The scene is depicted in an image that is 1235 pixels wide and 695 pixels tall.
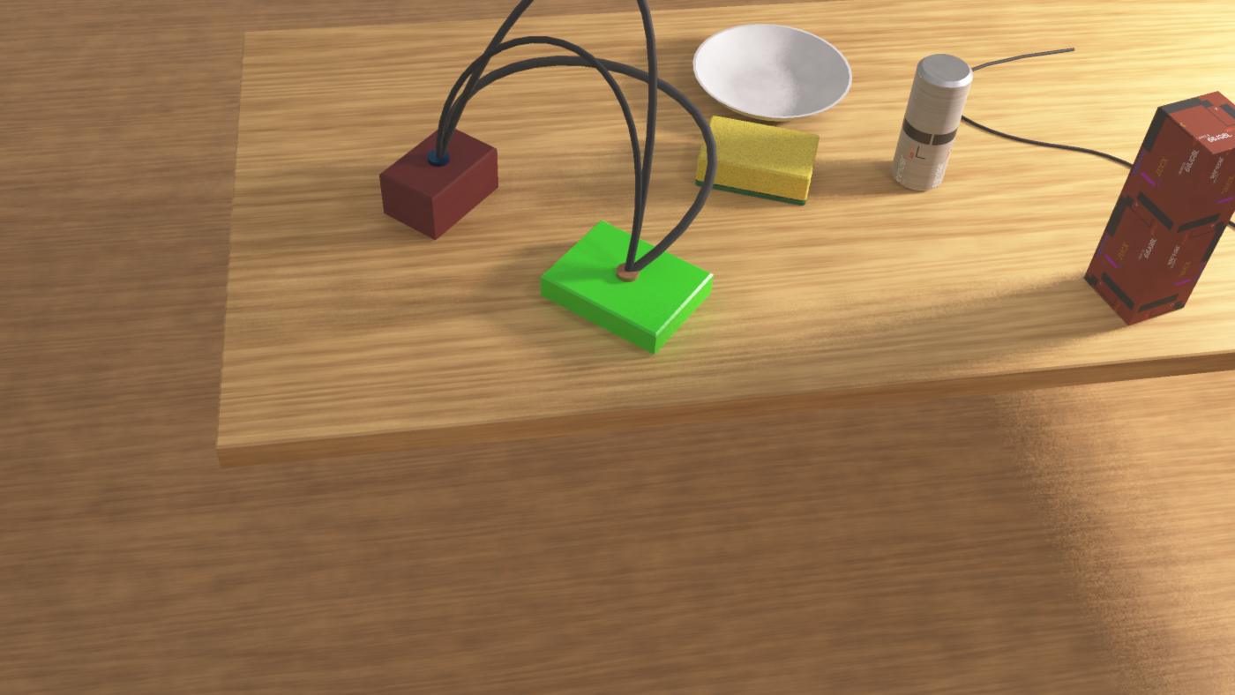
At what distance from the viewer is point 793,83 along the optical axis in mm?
1405

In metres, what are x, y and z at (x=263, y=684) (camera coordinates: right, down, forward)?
(-0.450, 0.429, 1.623)

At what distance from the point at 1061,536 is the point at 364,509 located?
1.00 meters

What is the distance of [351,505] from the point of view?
1814mm

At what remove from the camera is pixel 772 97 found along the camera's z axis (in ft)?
4.55

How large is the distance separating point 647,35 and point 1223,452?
1.33 metres

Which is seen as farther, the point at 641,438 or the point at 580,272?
the point at 641,438

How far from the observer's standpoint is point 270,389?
3.557 feet

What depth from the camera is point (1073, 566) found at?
1.79 metres

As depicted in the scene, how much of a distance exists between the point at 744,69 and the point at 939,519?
769mm

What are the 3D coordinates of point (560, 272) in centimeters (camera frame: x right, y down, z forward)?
(-5.2, -6.7, 115.6)

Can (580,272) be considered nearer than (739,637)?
Yes

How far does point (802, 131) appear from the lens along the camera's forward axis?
1.29 metres

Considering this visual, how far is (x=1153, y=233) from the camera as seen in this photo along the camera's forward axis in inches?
43.88

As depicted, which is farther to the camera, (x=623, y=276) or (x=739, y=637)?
(x=739, y=637)

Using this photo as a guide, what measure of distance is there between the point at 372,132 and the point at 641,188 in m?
0.36

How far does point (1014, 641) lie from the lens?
5.610 ft

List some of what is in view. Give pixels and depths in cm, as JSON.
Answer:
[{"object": "can", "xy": [931, 121], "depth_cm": 122.8}, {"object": "sponge", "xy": [760, 160], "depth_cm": 126.0}]
